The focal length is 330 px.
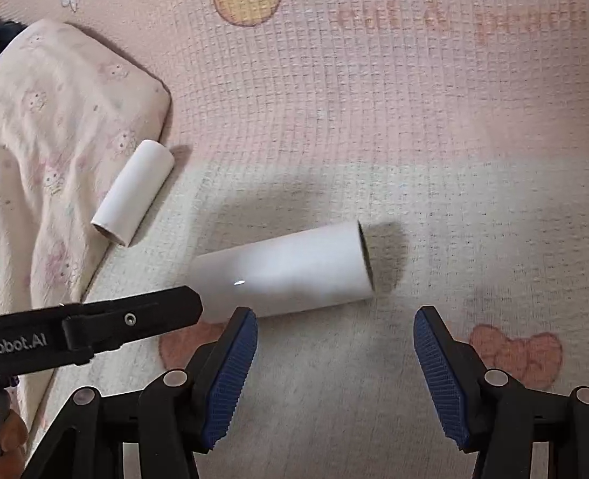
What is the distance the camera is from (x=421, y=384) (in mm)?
139

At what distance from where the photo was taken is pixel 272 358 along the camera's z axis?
17.8 centimetres

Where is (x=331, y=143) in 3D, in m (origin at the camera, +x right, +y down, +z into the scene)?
(0.028, -0.074, 0.248)

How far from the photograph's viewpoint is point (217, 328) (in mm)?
204

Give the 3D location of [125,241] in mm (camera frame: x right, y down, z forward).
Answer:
(-154, 4, 275)

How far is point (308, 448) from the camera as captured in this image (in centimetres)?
14.4

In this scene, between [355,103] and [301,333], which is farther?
[355,103]

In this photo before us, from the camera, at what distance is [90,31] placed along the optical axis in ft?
1.033

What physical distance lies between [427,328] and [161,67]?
371 mm

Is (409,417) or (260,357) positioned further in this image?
(260,357)

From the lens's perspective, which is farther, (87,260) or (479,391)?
(87,260)

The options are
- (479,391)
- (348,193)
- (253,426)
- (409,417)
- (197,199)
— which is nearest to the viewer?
(479,391)

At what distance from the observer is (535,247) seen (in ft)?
0.478

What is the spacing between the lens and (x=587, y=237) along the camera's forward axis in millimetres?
133

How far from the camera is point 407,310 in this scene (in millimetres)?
162

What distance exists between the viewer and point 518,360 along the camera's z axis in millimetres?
123

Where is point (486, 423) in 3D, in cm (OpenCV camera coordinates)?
(4.4, 4.5, 6.0)

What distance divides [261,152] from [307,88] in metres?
0.067

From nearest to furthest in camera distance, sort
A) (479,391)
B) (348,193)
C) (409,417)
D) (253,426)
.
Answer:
(479,391) < (409,417) < (253,426) < (348,193)

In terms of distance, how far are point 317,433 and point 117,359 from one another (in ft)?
0.540

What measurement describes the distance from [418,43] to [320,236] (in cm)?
17.4

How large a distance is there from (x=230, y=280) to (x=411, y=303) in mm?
98

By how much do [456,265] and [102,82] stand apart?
392 mm
